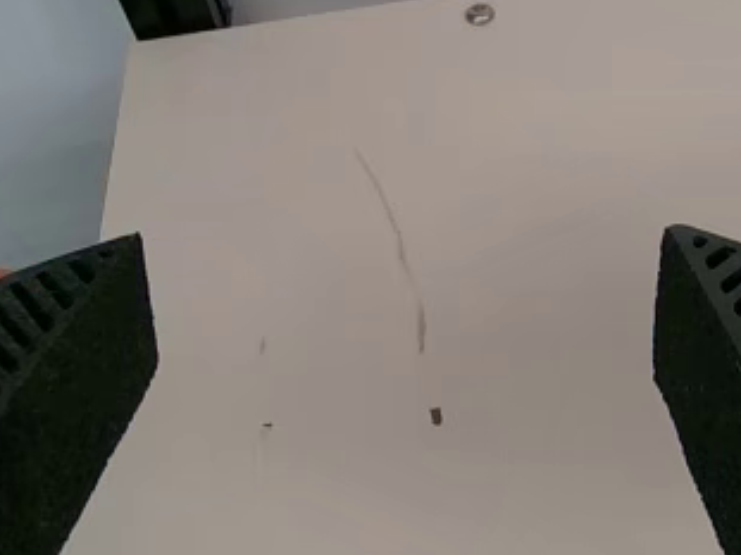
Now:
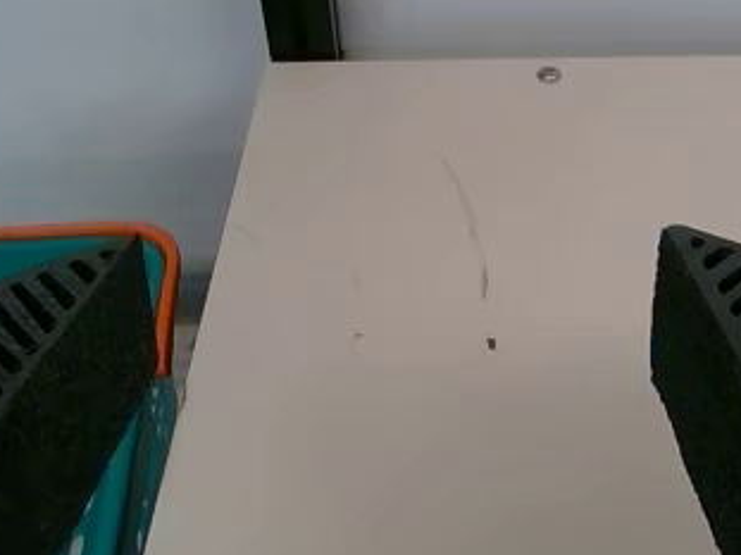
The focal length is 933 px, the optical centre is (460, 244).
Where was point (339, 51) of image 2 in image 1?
[220, 12]
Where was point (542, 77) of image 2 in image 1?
[470, 19]
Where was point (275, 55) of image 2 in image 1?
[138, 32]
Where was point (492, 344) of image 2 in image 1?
[437, 417]
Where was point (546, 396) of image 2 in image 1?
[512, 482]
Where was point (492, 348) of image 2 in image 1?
[437, 423]
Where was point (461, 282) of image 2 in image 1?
[392, 328]
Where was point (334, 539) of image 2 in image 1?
out of view
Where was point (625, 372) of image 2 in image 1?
[608, 434]
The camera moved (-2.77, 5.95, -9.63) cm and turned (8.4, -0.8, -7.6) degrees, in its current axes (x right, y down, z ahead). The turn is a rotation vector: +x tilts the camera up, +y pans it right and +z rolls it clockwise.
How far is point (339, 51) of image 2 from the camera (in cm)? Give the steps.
Match in image 1: (220, 12)
Lens distortion: small
Without the rotation = (220, 12) rotated by (-8.4, 0.8, 7.6) degrees = (263, 126)
Shift in x = 263 - 339 = -76 px
Pixels from centre = 263 - 460 = -197 px
Depth = (focal length * move right - pixels from centre * move ahead) / shift = (933 * (-2.77) - (-197) * (-9.63)) / (-76) = (-2584.41 - 1897.11) / (-76) = -4481.52 / (-76) = 59.0 cm
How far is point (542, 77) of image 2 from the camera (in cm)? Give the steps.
Match in image 1: (470, 19)
Lens distortion: small
Without the rotation = (470, 19) rotated by (-8.4, 0.8, 7.6) degrees = (503, 163)
Shift in y = 163 - 77 = 86 px
Pixels from centre = 163 - 244 = -81 px
Depth = (focal length * move down - pixels from centre * move ahead) / shift = (933 * 5.95 - (-81) * (-9.63)) / 86 = (5551.35 - 780.03) / 86 = 4771.32 / 86 = 55.5 cm
